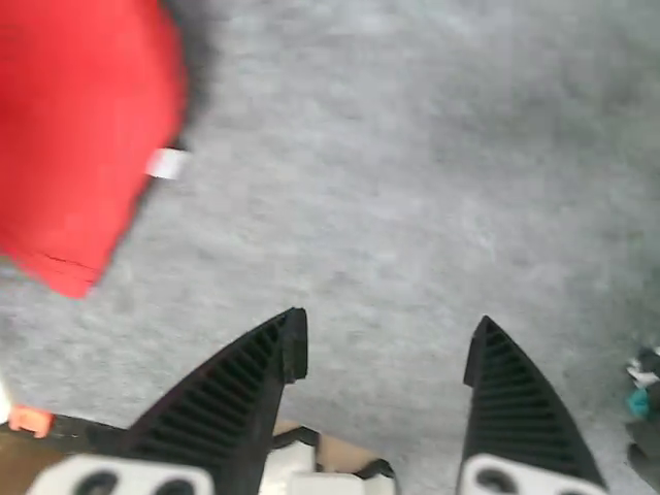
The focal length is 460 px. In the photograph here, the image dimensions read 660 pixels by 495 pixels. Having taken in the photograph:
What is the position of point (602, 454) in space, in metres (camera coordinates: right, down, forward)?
(0.153, 0.120, 0.272)

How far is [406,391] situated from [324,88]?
0.16 meters

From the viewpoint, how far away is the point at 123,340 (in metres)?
0.23

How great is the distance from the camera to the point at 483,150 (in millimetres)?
185

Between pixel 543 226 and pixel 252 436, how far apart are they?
159mm

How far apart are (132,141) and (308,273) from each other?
0.09 m

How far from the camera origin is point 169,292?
22.0 cm

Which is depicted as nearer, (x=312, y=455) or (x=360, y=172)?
(x=360, y=172)

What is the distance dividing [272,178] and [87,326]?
124 millimetres

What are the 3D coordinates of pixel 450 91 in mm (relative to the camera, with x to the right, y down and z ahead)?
(41, -59, 174)

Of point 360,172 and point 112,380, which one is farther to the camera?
point 112,380

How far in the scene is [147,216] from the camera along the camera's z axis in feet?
0.66

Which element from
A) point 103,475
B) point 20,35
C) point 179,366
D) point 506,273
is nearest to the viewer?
point 103,475

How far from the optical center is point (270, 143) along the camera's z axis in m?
0.18

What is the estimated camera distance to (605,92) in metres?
0.17

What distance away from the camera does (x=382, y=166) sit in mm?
188

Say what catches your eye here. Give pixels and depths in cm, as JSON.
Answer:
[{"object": "red shirt", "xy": [83, 125], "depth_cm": 18.0}]

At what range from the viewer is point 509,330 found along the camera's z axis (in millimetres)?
228
